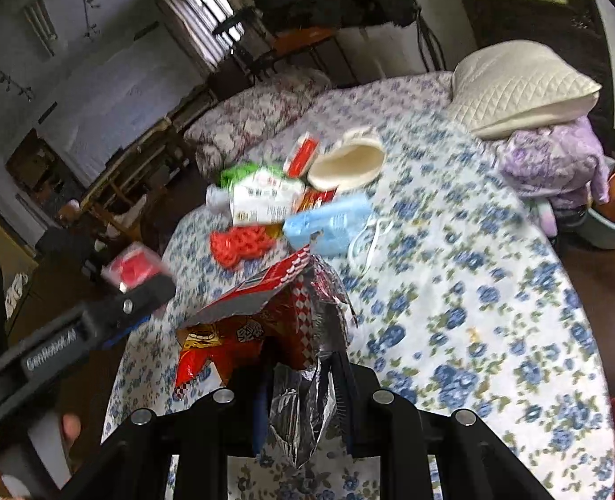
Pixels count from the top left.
- depth to the spot at pixel x=151, y=179: 9.5 ft
- depth to the spot at pixel x=439, y=258: 0.6 ft
- depth to the spot at pixel x=167, y=176: 10.0 ft
- depth to the spot at pixel x=280, y=119: 4.1 ft
- depth to the spot at pixel x=249, y=238: 0.9 ft
- depth to the spot at pixel x=88, y=239: 3.9 ft
- Distance (the spot at pixel x=183, y=128, the spot at pixel x=280, y=119): 7.7 ft
- distance from camera to the spot at pixel x=183, y=128: 9.6 ft
